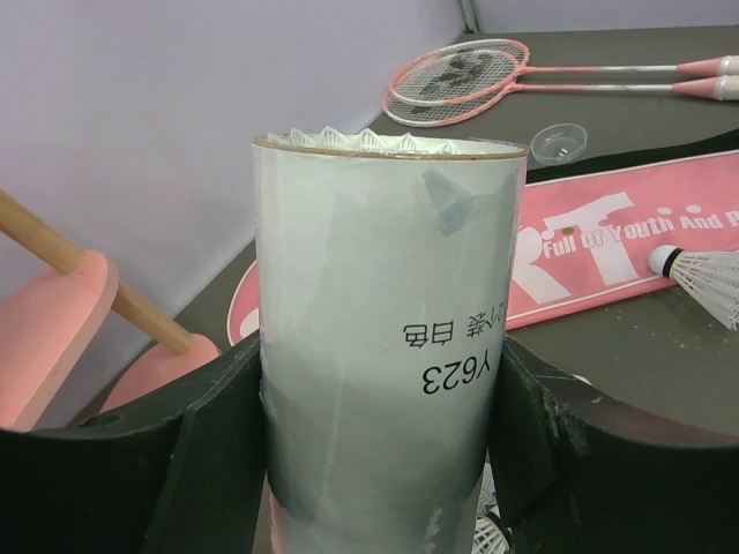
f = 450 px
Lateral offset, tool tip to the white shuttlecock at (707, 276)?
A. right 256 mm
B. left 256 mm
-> A. right 256 mm
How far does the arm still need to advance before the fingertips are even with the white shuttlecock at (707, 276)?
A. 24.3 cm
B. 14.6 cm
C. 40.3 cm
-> B. 14.6 cm
